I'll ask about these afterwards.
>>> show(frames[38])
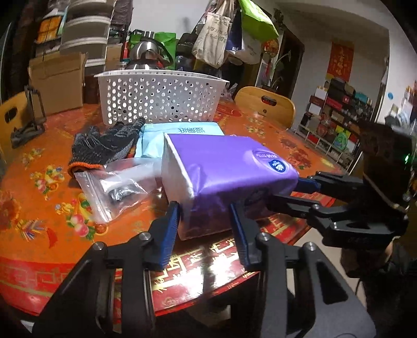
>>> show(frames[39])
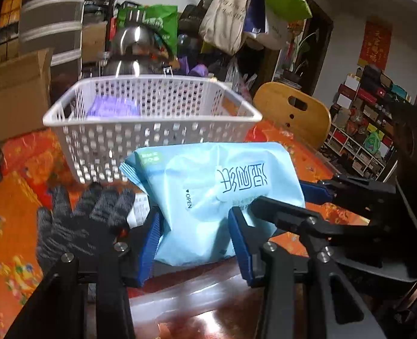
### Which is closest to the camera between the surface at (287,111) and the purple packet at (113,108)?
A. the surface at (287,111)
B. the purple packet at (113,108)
B

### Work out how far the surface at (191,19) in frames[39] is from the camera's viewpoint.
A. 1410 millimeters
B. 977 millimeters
B

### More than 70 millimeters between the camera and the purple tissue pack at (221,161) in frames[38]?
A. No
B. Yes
B

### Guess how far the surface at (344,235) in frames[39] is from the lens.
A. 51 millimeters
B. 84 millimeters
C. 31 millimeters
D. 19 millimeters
B

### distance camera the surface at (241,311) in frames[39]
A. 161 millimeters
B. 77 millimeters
A

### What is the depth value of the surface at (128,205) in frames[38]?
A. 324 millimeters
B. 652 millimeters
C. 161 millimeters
C

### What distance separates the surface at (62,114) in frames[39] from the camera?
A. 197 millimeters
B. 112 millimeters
A

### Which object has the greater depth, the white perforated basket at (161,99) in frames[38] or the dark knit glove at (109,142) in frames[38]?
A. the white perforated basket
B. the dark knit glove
A

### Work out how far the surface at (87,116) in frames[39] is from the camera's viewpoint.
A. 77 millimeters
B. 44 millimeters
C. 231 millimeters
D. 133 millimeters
C

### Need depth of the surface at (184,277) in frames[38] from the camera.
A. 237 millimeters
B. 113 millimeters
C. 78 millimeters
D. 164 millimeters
B

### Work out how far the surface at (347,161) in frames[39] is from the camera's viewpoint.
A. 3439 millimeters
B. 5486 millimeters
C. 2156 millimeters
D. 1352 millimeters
C

